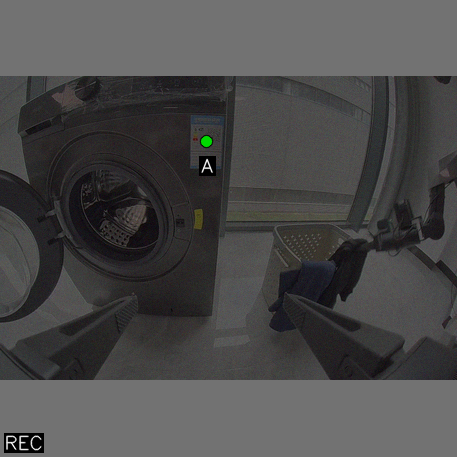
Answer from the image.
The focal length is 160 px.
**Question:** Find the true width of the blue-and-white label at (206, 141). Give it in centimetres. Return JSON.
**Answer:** {"result_cm": 6.7}

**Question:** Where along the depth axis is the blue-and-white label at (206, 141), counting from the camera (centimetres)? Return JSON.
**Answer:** {"result_cm": 29.8}

